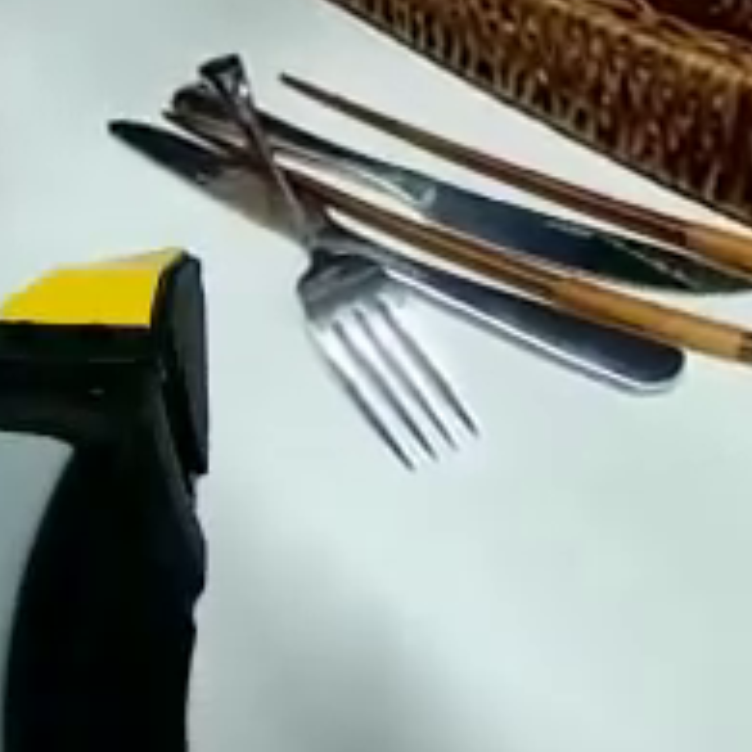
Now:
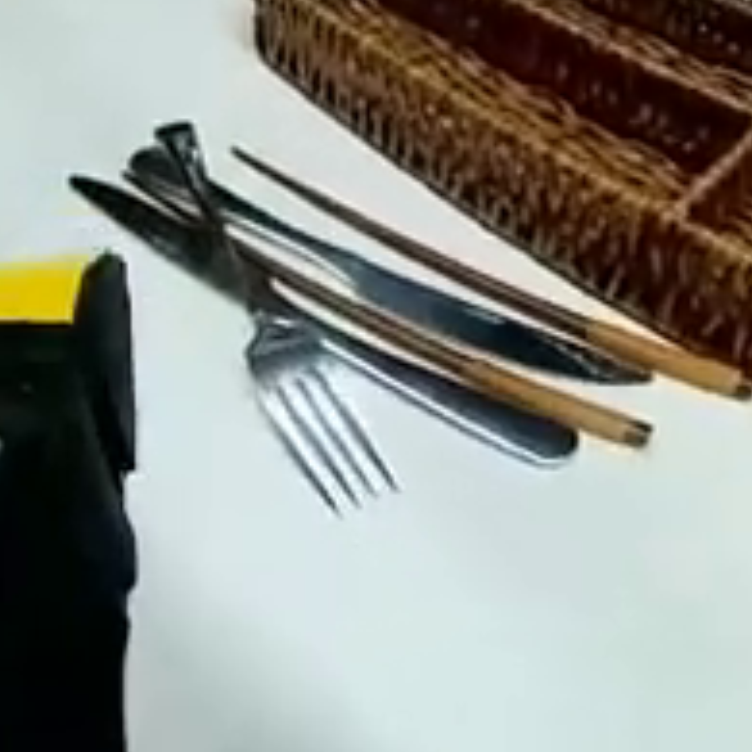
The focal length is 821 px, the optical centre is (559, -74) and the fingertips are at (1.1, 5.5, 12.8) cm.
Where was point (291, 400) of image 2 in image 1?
[353, 340]
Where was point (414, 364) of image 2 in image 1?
[492, 287]
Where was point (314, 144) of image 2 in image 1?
[371, 65]
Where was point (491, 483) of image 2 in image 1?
[584, 415]
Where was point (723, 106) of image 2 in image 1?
out of view
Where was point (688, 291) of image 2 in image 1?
out of view
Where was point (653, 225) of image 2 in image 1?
[750, 104]
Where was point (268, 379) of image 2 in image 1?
[325, 317]
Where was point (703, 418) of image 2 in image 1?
out of view
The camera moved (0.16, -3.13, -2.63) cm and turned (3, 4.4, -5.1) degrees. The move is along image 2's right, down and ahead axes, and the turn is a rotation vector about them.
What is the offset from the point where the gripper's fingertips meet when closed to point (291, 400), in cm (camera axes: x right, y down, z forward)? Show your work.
Match in image 1: (353, 340)
Lens distortion: too large to triangulate
Depth ~ 21.6 cm
Right of the camera ~ -8.4 cm
Down from the camera ~ 14.9 cm
Offset = (right, down, depth) - fingertips = (-8.4, 14.9, 21.6) - (1.1, 5.5, 12.8) = (-9.5, 9.4, 8.8) cm
Would closing now pinch that exact spot? no
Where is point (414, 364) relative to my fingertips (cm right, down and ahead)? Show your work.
Match in image 1: (492, 287)
Lens distortion: too large to triangulate
Depth ~ 24.0 cm
Right of the camera ~ -4.8 cm
Down from the camera ~ 14.5 cm
Offset = (right, down, depth) - fingertips = (-4.8, 14.5, 24.0) - (1.1, 5.5, 12.8) = (-5.9, 9.0, 11.2) cm
Would closing now pinch that exact spot? no
